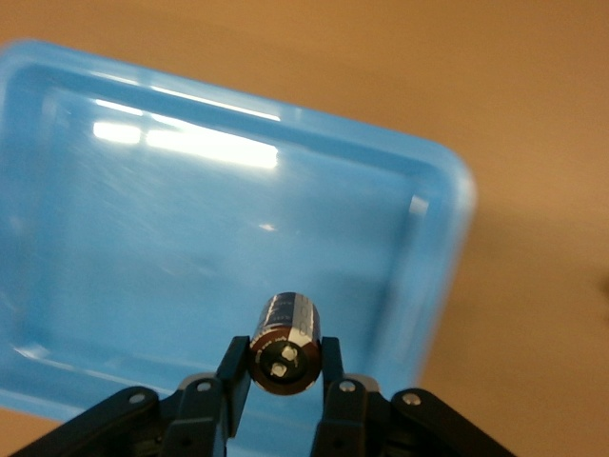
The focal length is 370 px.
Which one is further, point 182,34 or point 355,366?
point 355,366

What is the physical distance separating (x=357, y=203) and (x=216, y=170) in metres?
0.106

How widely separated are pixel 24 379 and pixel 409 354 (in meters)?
0.295

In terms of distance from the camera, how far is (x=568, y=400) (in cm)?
29.5

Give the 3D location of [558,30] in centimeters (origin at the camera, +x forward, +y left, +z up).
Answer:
(25.5, -17.5, 14.1)

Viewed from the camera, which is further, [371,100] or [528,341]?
[528,341]

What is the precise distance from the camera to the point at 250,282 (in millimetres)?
284

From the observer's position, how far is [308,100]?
0.264m

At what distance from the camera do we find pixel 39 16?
259mm

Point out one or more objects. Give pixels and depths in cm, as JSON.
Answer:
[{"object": "capacitor", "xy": [284, 341], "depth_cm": 14.2}]

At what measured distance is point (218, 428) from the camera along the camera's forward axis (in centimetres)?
9.2

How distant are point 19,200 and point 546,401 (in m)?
0.436

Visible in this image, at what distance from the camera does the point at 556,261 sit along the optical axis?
0.279 m

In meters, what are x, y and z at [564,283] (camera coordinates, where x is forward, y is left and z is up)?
(0.281, -0.198, -0.039)

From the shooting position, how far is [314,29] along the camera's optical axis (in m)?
0.257

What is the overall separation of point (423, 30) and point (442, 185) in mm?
110

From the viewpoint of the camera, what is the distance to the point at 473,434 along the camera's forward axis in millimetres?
94
